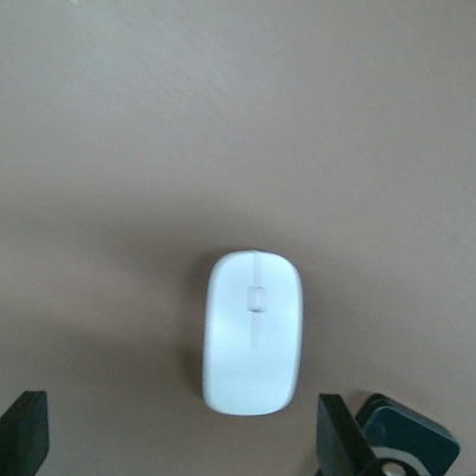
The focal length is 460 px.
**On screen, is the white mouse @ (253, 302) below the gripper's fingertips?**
No.

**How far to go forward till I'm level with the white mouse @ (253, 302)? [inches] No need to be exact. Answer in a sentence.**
The fingertips would come level with the white mouse @ (253, 302) after a forward move of 5in.

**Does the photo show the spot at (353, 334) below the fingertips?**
No.

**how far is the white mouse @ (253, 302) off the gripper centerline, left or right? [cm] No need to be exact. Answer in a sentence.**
Relative to the jaws, the side-to-side position of the white mouse @ (253, 302) is 4cm to the right.

